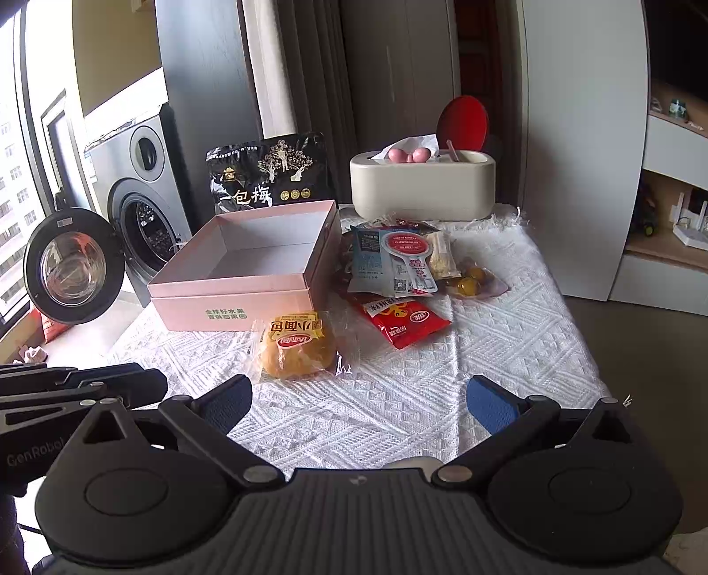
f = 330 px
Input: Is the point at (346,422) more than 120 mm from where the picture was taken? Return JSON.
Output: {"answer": true}
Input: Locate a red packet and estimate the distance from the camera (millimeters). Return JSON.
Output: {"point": [405, 321], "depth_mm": 318}
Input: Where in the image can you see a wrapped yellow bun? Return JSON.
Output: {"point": [296, 349]}
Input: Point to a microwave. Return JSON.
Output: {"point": null}
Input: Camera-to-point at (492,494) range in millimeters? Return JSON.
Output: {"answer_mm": 48}
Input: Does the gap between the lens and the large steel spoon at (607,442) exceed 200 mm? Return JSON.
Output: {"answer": null}
